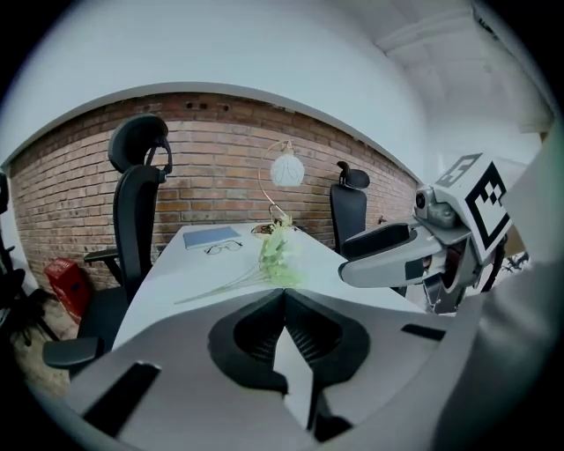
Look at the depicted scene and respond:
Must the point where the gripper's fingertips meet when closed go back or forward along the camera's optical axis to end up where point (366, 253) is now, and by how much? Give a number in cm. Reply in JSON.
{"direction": "forward", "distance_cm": 6.3}

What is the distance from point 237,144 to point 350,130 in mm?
780

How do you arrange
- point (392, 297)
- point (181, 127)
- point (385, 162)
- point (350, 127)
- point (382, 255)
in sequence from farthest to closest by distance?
1. point (385, 162)
2. point (350, 127)
3. point (181, 127)
4. point (392, 297)
5. point (382, 255)

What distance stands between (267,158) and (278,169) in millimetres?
321

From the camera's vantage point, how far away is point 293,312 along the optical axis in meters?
0.088

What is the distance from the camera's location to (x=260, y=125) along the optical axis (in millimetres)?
636

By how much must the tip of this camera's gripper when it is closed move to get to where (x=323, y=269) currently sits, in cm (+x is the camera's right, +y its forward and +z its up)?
(10.9, 27.1, -7.9)

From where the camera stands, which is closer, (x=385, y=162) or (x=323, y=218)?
(x=323, y=218)

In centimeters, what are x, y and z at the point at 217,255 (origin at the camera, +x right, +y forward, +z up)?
(-21.2, 38.5, -9.7)

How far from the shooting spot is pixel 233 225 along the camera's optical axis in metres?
0.670

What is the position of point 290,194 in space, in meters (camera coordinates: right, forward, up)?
(0.034, 0.837, 0.198)

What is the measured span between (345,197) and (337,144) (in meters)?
0.443

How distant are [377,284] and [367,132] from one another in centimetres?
115.8

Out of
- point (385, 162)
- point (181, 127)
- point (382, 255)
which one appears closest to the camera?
point (382, 255)

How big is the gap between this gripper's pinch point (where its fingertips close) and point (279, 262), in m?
0.163

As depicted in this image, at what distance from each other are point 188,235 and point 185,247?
3.71 inches

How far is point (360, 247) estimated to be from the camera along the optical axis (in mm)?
173

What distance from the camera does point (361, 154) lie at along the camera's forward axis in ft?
3.306

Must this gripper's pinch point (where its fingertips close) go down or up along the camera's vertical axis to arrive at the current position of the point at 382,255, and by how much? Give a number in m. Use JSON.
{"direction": "up", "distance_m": 0.026}

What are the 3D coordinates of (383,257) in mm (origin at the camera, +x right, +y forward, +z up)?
(86, 99, -29)

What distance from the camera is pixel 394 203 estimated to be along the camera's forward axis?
152.0 centimetres

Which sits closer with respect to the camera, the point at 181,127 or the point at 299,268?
the point at 299,268

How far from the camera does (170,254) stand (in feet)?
1.135

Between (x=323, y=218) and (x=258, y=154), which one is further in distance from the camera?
(x=323, y=218)

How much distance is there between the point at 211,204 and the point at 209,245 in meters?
0.312

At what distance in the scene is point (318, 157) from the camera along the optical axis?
2.768 feet

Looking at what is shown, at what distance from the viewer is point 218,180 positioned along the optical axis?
2.101ft
